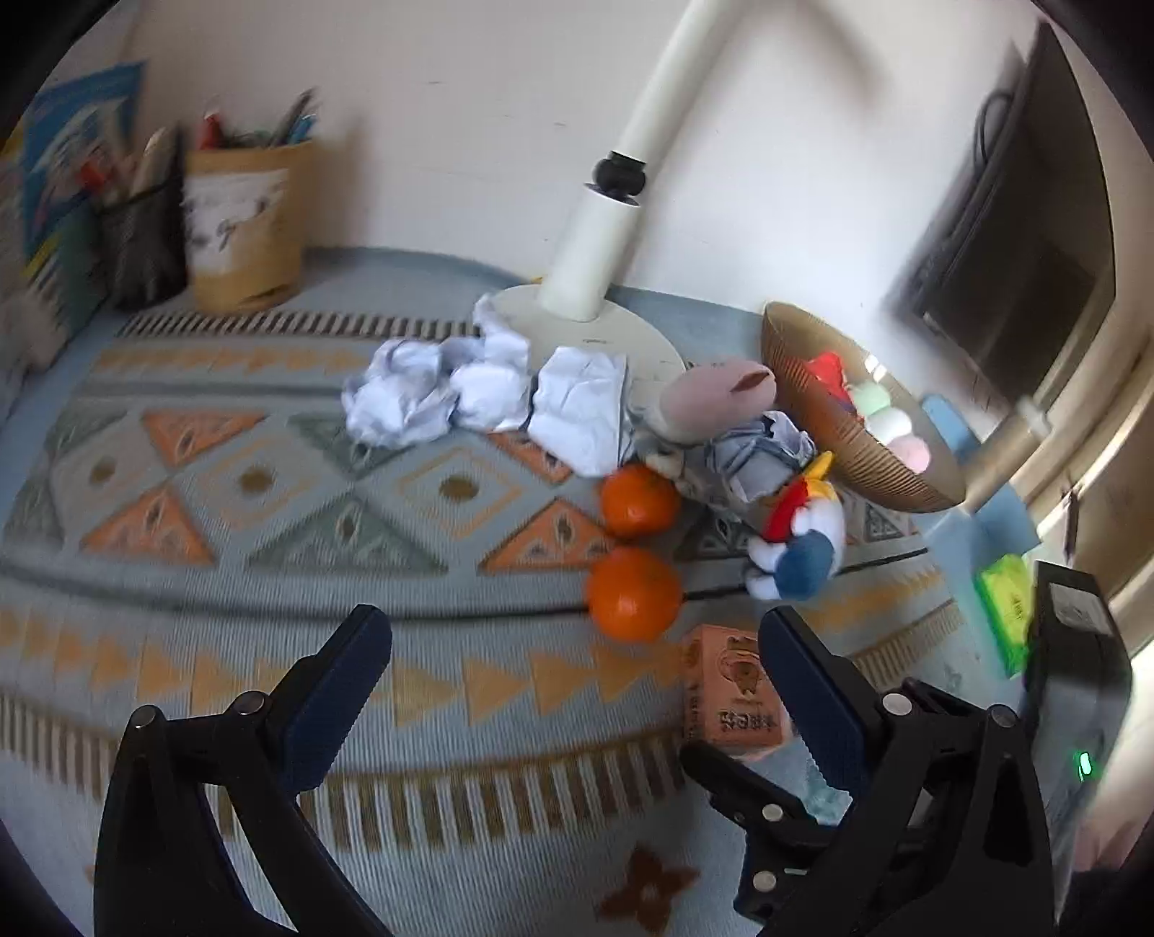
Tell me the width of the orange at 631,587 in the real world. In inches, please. Roughly 1.5 in
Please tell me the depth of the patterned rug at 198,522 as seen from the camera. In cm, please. Roughly 14.0 cm
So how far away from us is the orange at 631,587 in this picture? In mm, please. Roughly 167 mm
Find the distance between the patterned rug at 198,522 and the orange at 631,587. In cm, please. Roughly 18.7 cm
